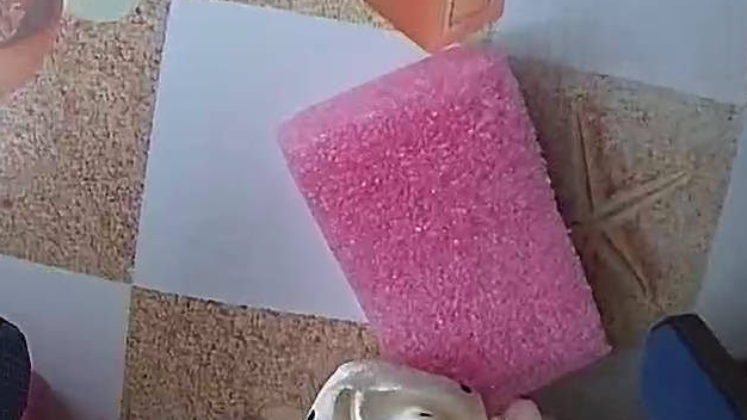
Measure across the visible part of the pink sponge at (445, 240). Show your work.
Real size ~ 4.2 cm
Edges: (347, 282), (554, 195)
Size in pixels = sqrt((554 - 347)**2 + (282 - 195)**2) = 225 px
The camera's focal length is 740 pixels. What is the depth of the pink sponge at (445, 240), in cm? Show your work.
Depth = focal length * real size / size in pixels = 740 * 4.2 / 225 = 13.8 cm
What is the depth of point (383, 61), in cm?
14.9
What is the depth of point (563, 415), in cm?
16.2
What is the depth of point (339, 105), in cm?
13.5
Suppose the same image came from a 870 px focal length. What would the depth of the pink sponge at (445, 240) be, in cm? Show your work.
Depth = focal length * real size / size in pixels = 870 * 4.2 / 225 = 16.2 cm
